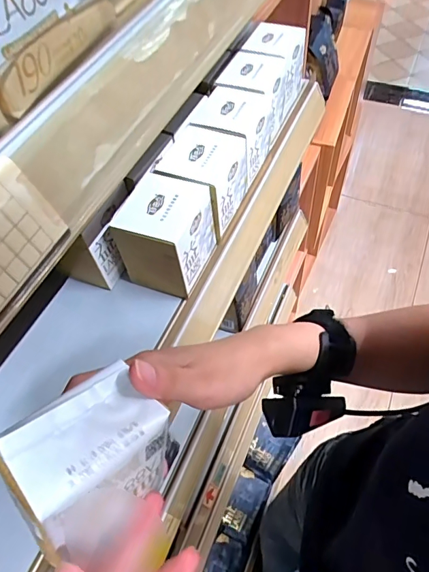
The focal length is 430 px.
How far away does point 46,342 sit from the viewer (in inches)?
15.58

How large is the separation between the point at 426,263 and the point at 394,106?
3.436 feet

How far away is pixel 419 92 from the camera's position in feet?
7.306

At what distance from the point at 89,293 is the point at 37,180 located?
268 millimetres

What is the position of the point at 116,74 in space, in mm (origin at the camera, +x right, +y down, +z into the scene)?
(-42, -91, 184)

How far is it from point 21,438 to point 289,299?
2.772 ft

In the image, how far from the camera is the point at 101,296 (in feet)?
1.354

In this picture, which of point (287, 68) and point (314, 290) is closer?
point (287, 68)

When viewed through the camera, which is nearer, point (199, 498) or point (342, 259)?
point (199, 498)

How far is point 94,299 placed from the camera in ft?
1.354

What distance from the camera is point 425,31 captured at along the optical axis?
85.77 inches

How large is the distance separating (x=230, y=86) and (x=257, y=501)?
1016mm

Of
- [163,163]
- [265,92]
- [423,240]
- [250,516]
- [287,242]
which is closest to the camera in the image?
[163,163]

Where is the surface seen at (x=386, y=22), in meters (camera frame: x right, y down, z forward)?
(0.896, -1.371, 2.233)

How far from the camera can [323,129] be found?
1.138m

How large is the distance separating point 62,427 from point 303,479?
1.449ft

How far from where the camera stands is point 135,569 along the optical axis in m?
0.227

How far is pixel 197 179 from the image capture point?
0.377 m

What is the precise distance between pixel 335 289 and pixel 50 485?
1583 mm

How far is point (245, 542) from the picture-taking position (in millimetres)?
1076

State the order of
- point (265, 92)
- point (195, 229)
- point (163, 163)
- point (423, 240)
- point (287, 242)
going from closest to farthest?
point (195, 229) < point (163, 163) < point (265, 92) < point (287, 242) < point (423, 240)

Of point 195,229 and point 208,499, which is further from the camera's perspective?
point 208,499

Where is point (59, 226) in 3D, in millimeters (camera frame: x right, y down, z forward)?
(-60, -23, 167)
